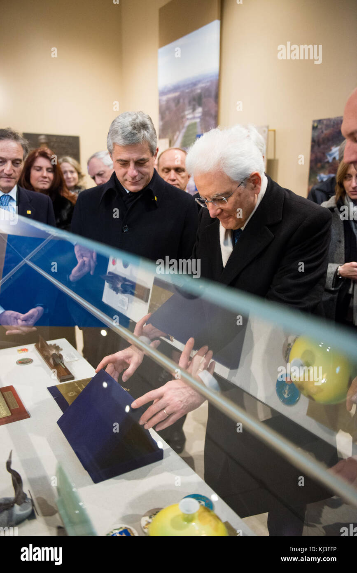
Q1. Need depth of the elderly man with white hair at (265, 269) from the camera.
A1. about 154.6 cm

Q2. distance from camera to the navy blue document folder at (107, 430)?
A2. about 119.9 cm

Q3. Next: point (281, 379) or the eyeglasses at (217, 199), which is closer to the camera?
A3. point (281, 379)

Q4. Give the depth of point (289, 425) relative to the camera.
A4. about 99.4 cm

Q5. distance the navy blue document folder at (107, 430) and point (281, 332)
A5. about 44.1 cm

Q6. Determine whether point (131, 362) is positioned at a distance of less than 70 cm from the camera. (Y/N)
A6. N

